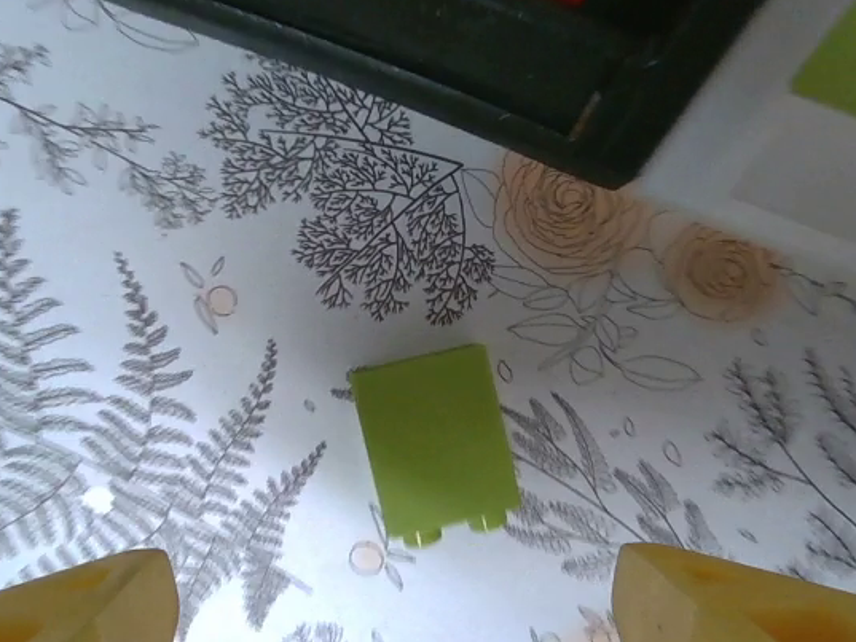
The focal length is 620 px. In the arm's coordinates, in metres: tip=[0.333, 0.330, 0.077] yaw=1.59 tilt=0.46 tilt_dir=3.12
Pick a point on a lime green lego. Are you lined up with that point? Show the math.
Lime green lego: at (432, 445)
Going straight down, the gripper lands at: (389, 501)
Gap right in the image ≈ 0.009 m
Gap up in the image ≈ 0.012 m
Image right, in the arm's axes = (cos(yaw), sin(yaw)) = (cos(1.59), sin(1.59)) = (-0.019, 1.000)
Image up, in the arm's axes = (-sin(yaw), cos(yaw)) = (-1.000, -0.019)
Move = gap right × image right + gap up × image up = 0.009 × (-0.019, 1.000) + 0.012 × (-1.000, -0.019) = (-0.012, 0.009) m
Goal = tip + move = (0.333, 0.330) + (-0.012, 0.009) = (0.321, 0.339) m
Distance to move = √((-0.012)² + 0.009²) = 0.015 m
Lined up (within 0.02 m)? 0.015 < 0.02, so yes
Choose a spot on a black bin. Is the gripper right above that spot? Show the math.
Black bin: at (399, 19)
Going straight down, the gripper lands at: (389, 501)
Gap right in the image ≈ 0.003 m
Gap up in the image ≈ 0.095 m
Image right, in the arm's axes = (cos(yaw), sin(yaw)) = (cos(1.59), sin(1.59)) = (-0.019, 1.000)
Image up, in the arm's axes = (-sin(yaw), cos(yaw)) = (-1.000, -0.019)
Move = gap right × image right + gap up × image up = 0.003 × (-0.019, 1.000) + 0.095 × (-1.000, -0.019) = (-0.095, 0.001) m
Goal = tip + move = (0.333, 0.330) + (-0.095, 0.001) = (0.238, 0.331) m
Distance to move = √((-0.095)² + 0.001²) = 0.095 m
Lined up (within 0.02 m)? 0.095 ≥ 0.02, so no
